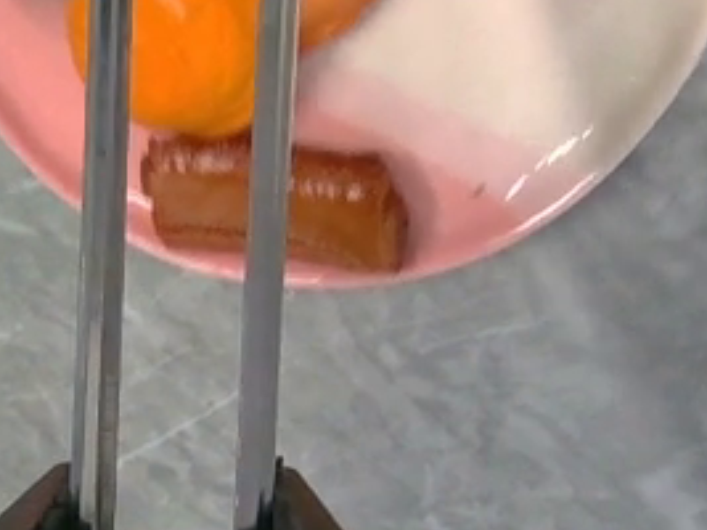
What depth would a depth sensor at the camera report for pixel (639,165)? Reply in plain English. 29.5 cm, roughly.
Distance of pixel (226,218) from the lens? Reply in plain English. Close to 28.8 cm.
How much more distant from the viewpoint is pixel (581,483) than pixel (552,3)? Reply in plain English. 6.7 cm farther.
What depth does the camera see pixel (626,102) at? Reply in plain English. I'd say 27.6 cm.
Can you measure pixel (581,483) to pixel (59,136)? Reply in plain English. Somewhere around 19.4 cm.
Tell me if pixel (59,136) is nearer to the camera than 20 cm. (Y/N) N
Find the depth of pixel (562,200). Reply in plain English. It's roughly 28.4 cm from the lens.
